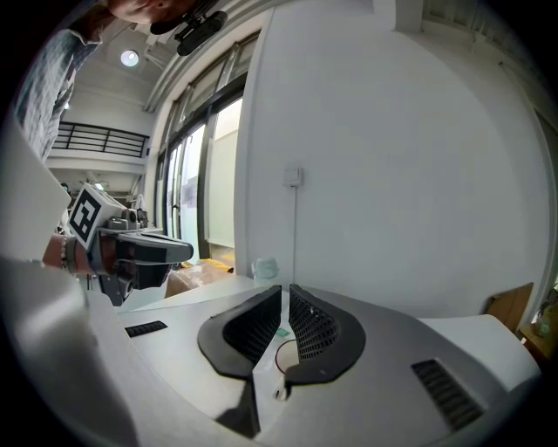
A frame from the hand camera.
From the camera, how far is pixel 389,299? The depth is 401 mm.
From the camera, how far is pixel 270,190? The depth is 646 mm.
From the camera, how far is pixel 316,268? The depth is 553 mm.
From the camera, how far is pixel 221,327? The depth is 50 mm.
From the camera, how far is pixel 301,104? The depth is 542 mm.
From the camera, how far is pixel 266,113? The depth is 640 mm.
